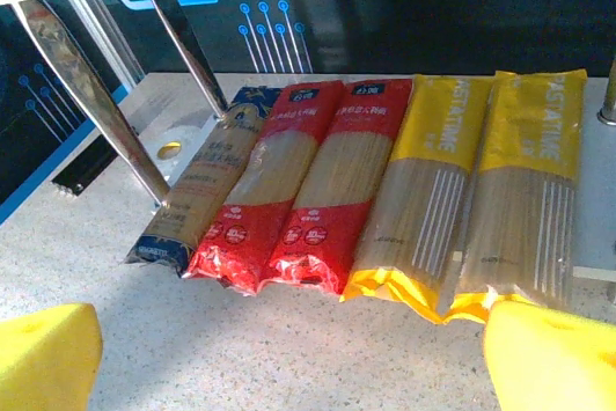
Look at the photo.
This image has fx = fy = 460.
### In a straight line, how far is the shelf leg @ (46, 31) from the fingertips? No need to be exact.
39 centimeters

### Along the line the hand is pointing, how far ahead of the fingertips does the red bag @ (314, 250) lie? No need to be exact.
24 centimeters

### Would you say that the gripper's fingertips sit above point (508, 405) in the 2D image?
Yes

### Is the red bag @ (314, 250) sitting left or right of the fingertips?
Right

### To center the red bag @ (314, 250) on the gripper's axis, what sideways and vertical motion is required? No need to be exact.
2 centimeters to the right; 17 centimeters down

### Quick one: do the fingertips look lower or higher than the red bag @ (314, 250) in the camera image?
Lower

